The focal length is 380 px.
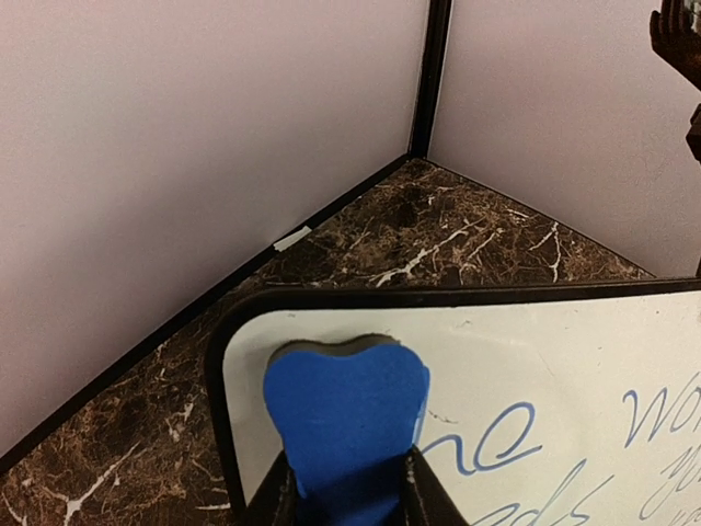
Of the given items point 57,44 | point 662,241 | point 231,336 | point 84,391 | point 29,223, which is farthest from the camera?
point 662,241

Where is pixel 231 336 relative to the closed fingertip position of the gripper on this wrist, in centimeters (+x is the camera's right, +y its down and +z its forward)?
(-3.4, -3.3, 1.2)

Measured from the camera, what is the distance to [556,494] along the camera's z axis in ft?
0.401

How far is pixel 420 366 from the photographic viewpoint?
8.3cm

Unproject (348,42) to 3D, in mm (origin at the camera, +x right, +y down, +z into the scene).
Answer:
(11, -298, 446)

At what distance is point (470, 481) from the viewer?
0.116 m

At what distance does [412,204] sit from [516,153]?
23.8cm

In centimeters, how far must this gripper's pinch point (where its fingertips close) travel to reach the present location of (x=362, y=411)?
2.4

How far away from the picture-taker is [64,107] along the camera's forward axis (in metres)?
0.221

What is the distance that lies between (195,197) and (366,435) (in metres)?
0.354

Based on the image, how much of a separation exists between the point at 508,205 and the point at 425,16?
1.198 ft

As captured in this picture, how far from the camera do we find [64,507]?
23.7cm

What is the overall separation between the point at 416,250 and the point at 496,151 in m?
0.304

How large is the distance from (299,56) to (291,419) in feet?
1.394

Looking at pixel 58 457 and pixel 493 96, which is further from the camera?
pixel 493 96

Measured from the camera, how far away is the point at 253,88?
368mm

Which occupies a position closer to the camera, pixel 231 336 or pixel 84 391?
pixel 231 336

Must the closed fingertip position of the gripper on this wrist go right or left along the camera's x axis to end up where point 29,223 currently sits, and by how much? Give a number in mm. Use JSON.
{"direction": "left", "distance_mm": 260}

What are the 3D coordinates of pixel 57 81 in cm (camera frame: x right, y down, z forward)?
(-21.7, -13.9, 20.6)

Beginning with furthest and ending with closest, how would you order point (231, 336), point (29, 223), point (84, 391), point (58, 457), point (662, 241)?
point (662, 241) > point (84, 391) > point (58, 457) > point (29, 223) > point (231, 336)

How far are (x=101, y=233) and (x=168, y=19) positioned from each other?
20.3cm

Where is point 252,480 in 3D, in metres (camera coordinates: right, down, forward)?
(-0.030, 0.074, 0.112)

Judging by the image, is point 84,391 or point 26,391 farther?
point 84,391

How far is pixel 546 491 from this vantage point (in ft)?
0.397

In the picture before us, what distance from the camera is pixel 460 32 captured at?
55.6cm

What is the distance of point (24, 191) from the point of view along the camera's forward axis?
0.221 metres

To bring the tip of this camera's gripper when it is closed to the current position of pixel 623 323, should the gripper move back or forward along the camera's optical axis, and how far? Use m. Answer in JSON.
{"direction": "forward", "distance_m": 0.021}
